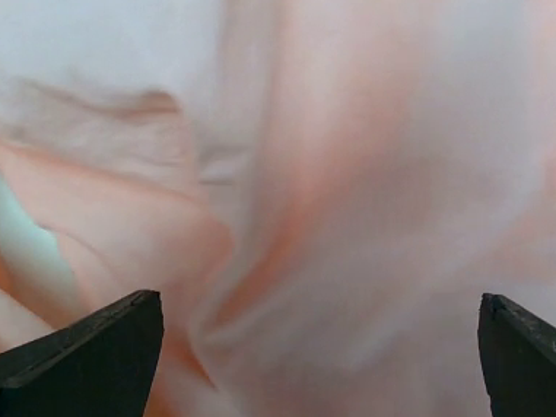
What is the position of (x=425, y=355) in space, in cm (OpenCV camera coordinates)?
(5.0, 5.0, 18.7)

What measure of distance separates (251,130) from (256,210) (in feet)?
0.081

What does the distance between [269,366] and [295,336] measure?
13 mm

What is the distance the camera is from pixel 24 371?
9.5cm

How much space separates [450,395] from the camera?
7.42 inches

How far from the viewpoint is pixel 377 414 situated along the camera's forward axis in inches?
7.39

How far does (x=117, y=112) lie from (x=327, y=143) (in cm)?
6.4

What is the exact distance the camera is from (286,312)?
18.2 cm

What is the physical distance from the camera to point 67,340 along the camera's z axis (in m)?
0.110

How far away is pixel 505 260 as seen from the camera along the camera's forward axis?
191mm

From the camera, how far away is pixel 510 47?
0.183 metres

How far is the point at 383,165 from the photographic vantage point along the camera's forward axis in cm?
18.5

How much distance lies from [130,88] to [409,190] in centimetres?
9.1

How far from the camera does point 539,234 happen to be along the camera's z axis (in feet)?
0.625

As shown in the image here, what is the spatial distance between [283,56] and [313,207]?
1.89 inches

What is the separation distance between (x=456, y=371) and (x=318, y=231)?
6.8cm

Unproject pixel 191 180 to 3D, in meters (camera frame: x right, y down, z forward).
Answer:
(-0.026, -0.008, 0.179)

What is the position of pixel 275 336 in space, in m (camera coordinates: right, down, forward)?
(-0.001, 0.041, 0.182)
